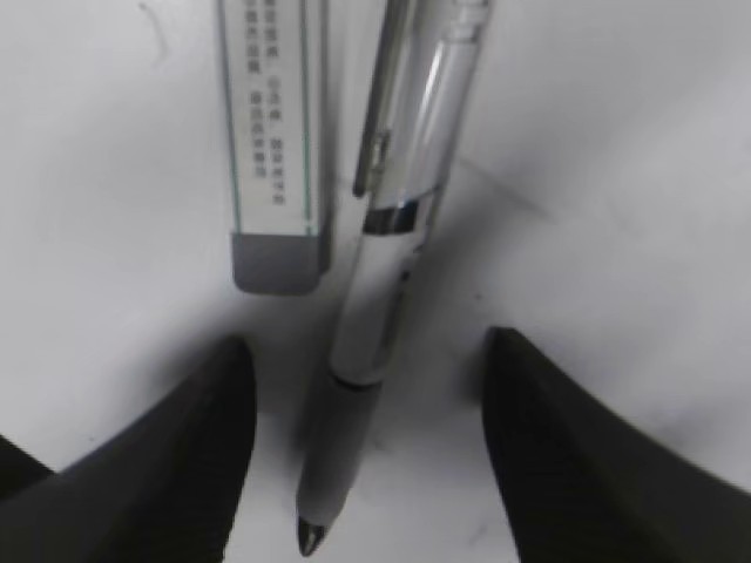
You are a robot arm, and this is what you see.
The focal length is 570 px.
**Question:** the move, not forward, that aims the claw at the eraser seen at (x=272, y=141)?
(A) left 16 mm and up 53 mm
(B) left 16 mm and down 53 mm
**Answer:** A

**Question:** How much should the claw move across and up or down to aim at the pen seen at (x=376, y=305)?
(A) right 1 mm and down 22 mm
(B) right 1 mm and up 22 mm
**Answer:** B

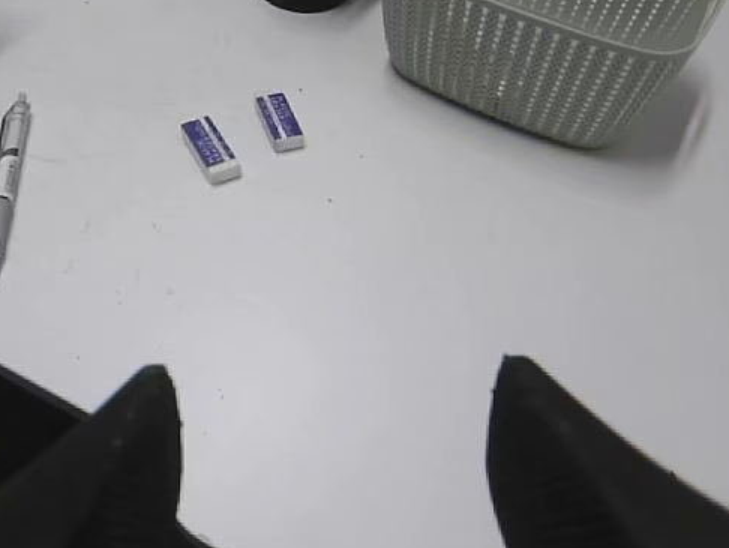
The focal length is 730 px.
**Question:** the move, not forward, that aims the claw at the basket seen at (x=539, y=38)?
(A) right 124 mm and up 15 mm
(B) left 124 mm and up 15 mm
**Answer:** A

